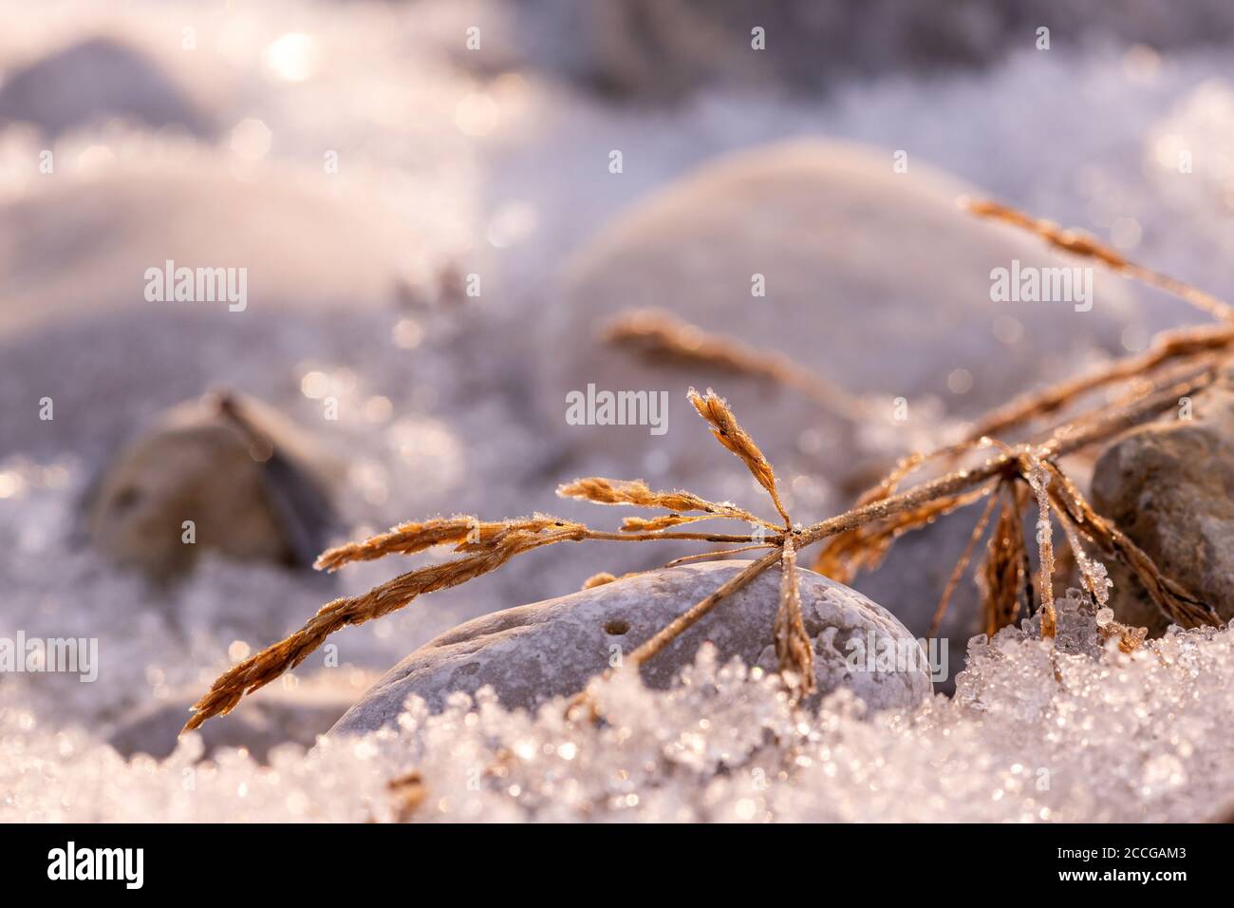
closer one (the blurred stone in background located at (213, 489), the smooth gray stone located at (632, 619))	The smooth gray stone
